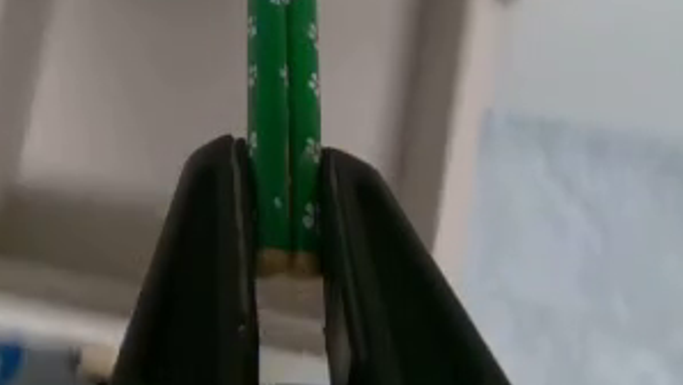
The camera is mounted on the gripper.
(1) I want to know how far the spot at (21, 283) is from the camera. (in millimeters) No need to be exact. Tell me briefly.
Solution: The spot at (21, 283) sits about 477 millimeters away.
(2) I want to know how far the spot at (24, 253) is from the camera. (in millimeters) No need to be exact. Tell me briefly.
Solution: The spot at (24, 253) sits about 602 millimeters away.
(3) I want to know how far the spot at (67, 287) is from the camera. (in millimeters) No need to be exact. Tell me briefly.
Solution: The spot at (67, 287) sits about 488 millimeters away.
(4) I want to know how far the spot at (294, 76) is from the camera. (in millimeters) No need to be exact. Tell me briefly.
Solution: The spot at (294, 76) sits about 135 millimeters away.
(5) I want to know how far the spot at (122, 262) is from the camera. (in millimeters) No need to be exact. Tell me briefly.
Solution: The spot at (122, 262) sits about 619 millimeters away.
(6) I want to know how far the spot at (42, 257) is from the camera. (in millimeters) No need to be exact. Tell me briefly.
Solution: The spot at (42, 257) sits about 606 millimeters away.
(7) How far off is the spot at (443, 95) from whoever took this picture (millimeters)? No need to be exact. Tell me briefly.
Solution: It's about 559 millimeters away.
